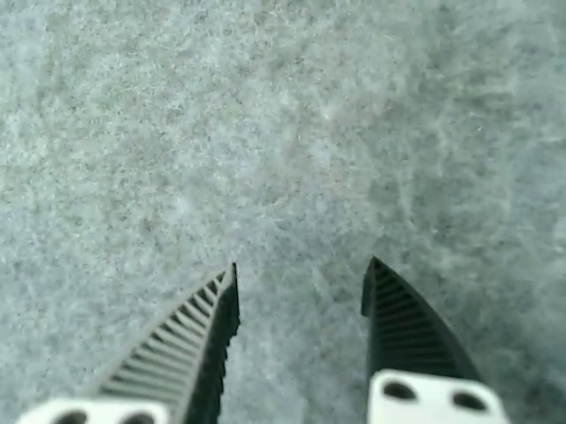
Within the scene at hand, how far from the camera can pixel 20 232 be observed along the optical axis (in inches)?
7.06

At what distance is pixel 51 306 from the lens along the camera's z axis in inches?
6.60

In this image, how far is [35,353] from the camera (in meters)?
0.165

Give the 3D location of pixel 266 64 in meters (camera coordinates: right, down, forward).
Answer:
(-0.006, -0.063, 0.170)

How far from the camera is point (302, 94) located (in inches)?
6.43

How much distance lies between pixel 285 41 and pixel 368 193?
76 mm

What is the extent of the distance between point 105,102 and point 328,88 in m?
0.103

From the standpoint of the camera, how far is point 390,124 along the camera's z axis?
15.2 cm

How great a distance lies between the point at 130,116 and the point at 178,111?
0.023m

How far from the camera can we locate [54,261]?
17.2cm

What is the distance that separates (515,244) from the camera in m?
0.133

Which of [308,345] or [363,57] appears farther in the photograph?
[363,57]

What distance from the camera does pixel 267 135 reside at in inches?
6.41

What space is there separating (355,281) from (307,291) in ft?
0.058

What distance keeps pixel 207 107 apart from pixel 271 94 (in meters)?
0.028

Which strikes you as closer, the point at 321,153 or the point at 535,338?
the point at 535,338

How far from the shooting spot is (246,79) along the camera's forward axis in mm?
171

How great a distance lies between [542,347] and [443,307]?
3.1 cm

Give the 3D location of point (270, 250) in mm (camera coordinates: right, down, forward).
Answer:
(-4, 14, 152)

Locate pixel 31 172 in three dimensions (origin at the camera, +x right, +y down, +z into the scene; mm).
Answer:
(-116, -19, 186)
